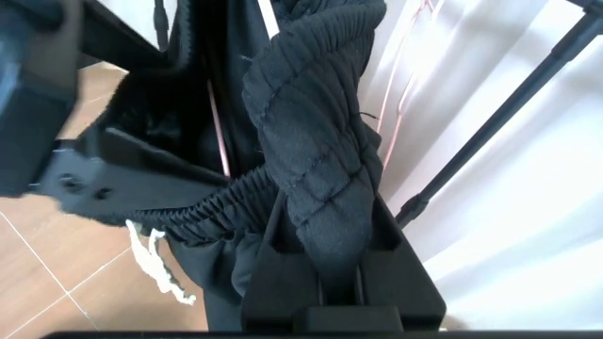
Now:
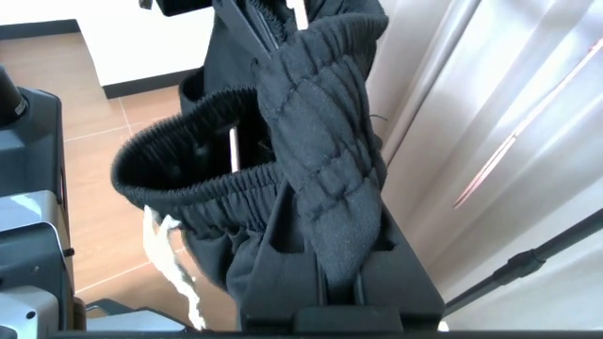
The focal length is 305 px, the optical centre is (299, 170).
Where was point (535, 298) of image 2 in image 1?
[425, 226]
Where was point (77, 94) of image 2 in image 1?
out of view
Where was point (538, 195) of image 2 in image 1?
[413, 142]
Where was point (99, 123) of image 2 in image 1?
out of view
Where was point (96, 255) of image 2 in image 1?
out of view
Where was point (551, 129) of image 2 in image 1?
[413, 83]
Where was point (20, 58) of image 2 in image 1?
out of view
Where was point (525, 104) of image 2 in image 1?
[389, 64]
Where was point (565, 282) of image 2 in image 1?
[443, 208]
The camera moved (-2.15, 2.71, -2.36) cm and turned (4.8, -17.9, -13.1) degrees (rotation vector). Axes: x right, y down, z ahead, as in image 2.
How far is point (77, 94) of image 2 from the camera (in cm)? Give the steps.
Same point in image 1: out of view, so can't triangulate
Estimated depth: about 167.2 cm
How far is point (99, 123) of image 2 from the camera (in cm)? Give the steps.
Same point in image 1: out of view, so can't triangulate
Estimated depth: about 157.0 cm
